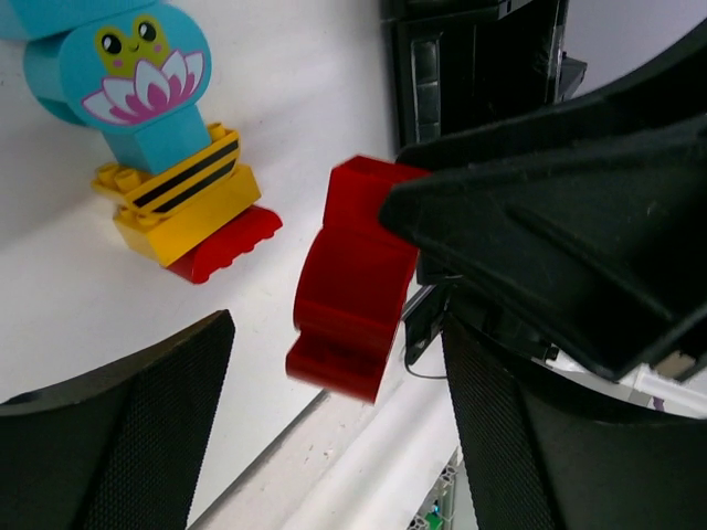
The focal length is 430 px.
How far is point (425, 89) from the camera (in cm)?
31.7
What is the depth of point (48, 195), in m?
0.176
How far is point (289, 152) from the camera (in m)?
0.278
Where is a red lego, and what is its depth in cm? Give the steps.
Position in the image: (357, 273)
Opposite edges: (323, 386), (389, 163)
Apparent size = √((389 - 323)² + (386 - 163)²) = 233 px
Physical size ≈ 7.4 cm
Depth = focal length × physical size / apparent size = 430 × 7.4 / 233 = 13.7 cm
